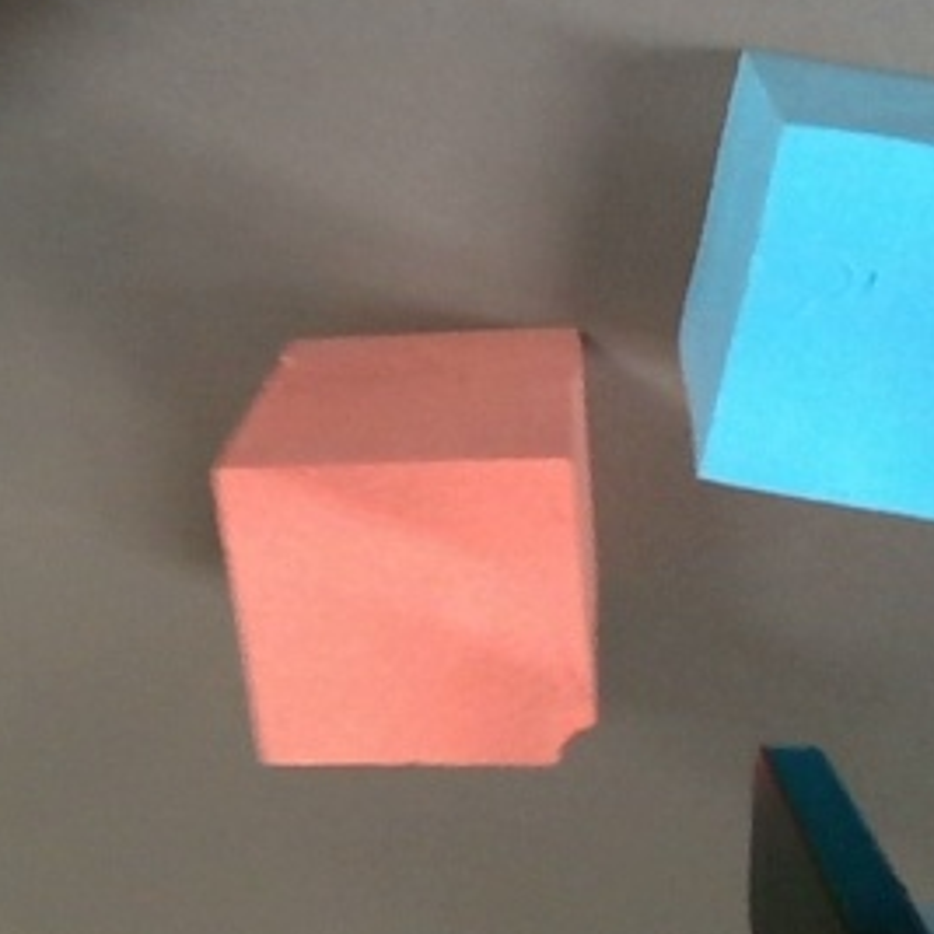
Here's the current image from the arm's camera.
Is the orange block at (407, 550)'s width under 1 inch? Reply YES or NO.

NO

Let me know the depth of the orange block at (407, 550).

Looks like 0.223 meters.

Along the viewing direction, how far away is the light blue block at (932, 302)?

About 0.201 meters.

